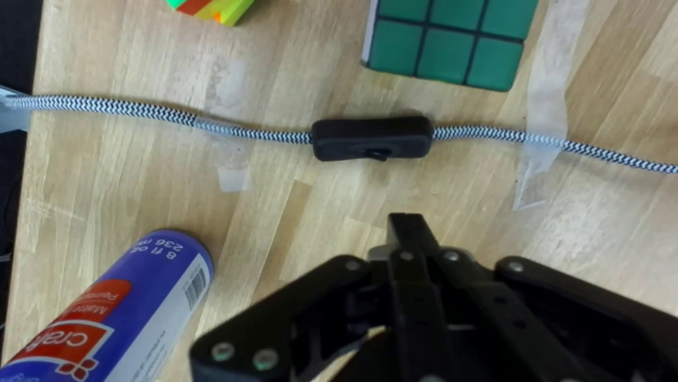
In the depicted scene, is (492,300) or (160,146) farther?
(160,146)

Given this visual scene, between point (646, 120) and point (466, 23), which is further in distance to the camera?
point (646, 120)

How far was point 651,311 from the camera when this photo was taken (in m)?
0.100

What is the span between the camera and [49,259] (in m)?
0.234

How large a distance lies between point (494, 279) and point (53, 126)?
22.7cm

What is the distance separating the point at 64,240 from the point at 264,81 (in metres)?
0.153

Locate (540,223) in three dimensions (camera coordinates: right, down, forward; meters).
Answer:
(0.114, 0.018, 0.221)

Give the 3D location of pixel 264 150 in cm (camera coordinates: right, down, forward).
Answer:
(-4.1, -2.2, 20.9)

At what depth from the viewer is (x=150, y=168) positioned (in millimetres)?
213

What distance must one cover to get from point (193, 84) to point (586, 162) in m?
0.211

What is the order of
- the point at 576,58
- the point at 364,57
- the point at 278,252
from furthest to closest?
the point at 278,252 → the point at 576,58 → the point at 364,57

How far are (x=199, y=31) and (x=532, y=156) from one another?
180 millimetres

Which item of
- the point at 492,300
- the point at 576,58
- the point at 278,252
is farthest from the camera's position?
the point at 278,252

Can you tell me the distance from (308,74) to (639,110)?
0.170 m

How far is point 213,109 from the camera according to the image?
0.663 ft

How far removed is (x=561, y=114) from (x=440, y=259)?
0.121 metres

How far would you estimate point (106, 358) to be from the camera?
13.7 cm

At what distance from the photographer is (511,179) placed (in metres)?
0.213

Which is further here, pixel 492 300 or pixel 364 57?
pixel 364 57

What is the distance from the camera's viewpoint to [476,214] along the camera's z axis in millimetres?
220

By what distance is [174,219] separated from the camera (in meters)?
0.222

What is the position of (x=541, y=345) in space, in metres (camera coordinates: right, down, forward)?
(0.041, 0.031, 0.079)

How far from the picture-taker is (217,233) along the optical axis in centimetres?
22.5
